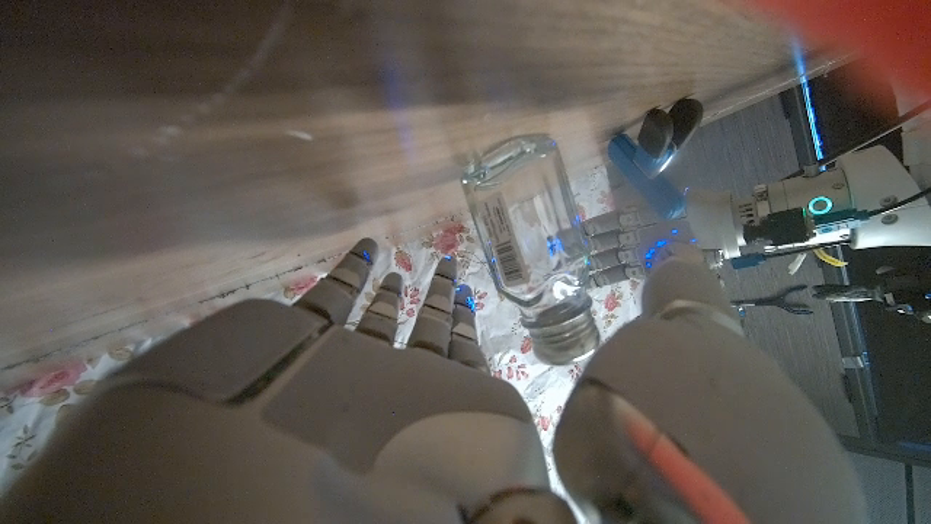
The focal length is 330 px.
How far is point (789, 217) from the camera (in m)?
0.26
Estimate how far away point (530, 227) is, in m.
0.14
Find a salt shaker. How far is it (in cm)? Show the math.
Position in the image: (527, 249)
Edges: (488, 267), (586, 235)
Apparent size = sqrt((586 - 488)**2 + (267 - 235)**2) = 103 px
Physical size ~ 4.8 cm
Depth = focal length * physical size / apparent size = 330 * 4.8 / 103 = 15.4 cm
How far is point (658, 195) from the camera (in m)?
0.23
